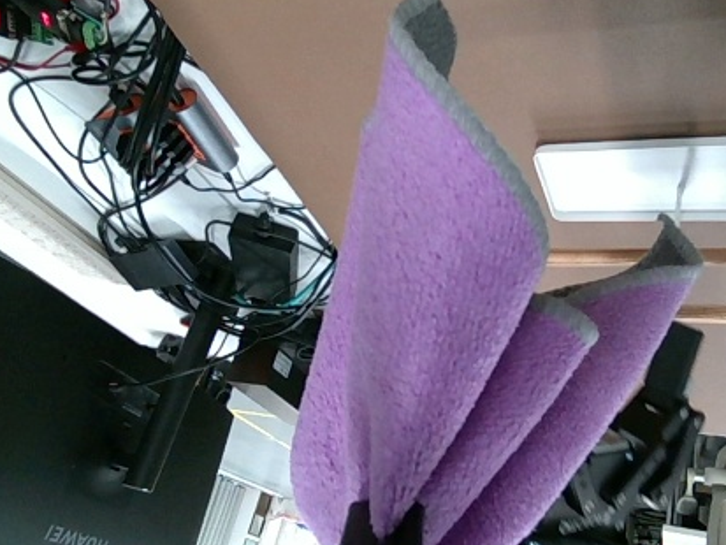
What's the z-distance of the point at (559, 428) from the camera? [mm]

176 mm

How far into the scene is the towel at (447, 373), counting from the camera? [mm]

147 mm

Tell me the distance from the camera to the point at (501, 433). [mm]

158 mm

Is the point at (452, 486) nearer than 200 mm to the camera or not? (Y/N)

Y

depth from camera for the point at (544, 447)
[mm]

176 mm

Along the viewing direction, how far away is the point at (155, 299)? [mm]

1128 mm

